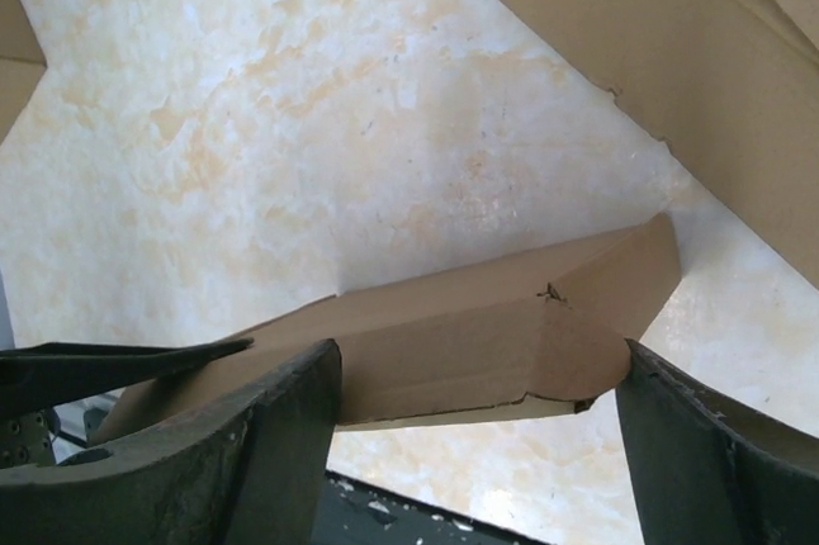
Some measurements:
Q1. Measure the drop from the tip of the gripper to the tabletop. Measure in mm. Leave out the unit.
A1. 127

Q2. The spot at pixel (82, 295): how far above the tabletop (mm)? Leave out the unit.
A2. 0

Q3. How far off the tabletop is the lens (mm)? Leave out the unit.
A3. 250

